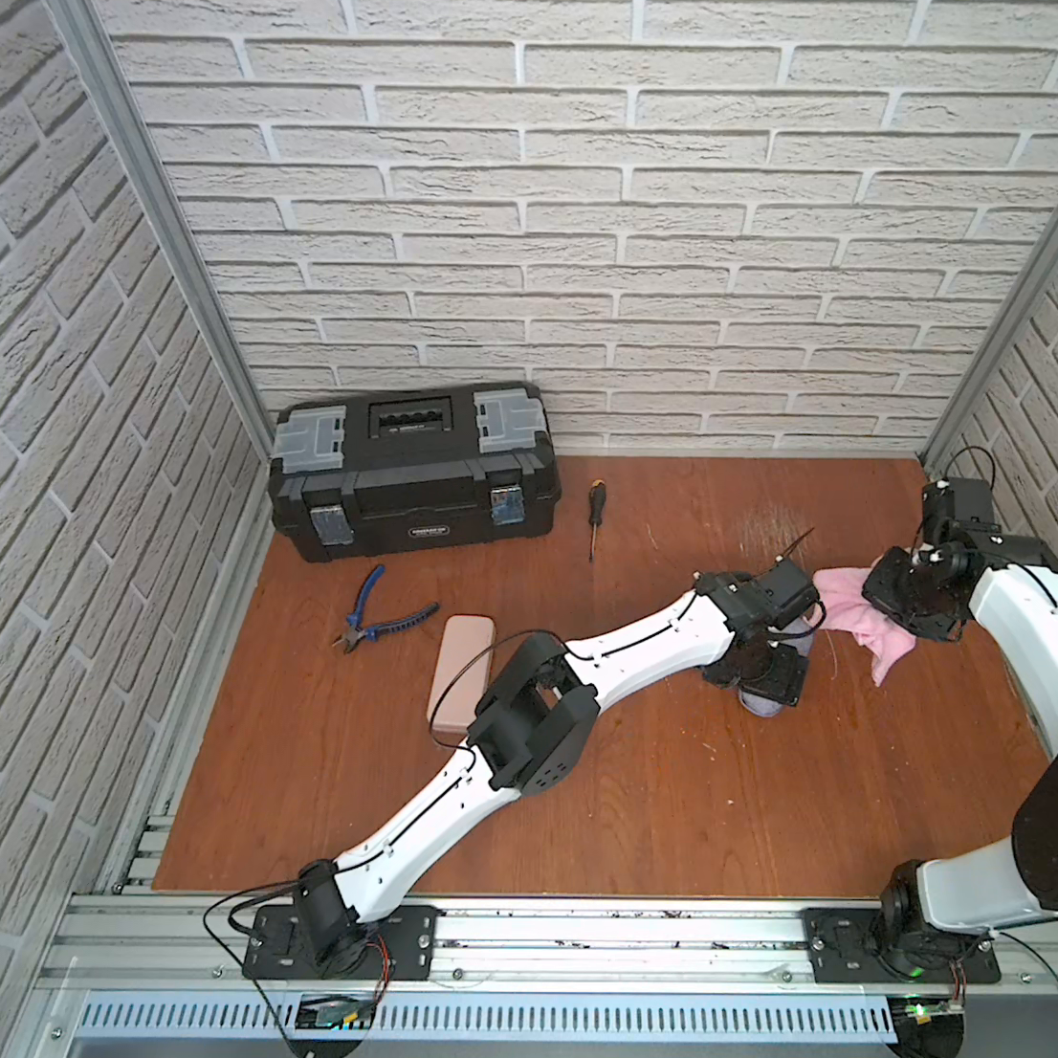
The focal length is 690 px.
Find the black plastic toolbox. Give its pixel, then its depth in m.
(470, 465), 0.974 m
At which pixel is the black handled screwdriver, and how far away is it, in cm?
(595, 502), 114.2 cm
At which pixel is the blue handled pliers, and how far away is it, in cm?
(356, 631), 98.4 cm
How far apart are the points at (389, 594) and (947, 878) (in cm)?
77.1
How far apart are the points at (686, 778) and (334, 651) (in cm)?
51.0
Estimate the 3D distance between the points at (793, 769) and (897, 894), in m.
0.219
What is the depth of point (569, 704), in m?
0.584
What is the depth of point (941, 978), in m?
0.734
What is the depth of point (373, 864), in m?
0.644
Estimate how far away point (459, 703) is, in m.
0.903
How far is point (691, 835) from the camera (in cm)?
83.5
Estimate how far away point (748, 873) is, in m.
0.808
